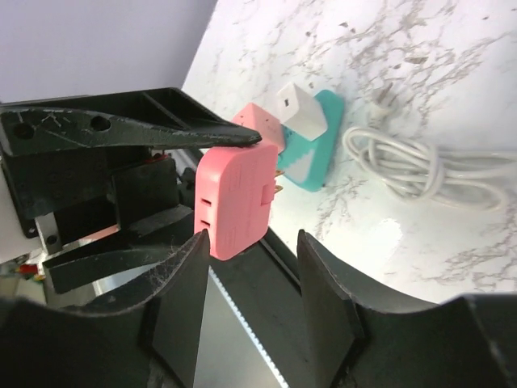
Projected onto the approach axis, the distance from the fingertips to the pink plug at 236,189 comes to 3.0 centimeters.
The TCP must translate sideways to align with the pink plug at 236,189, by 0.9 centimeters left.
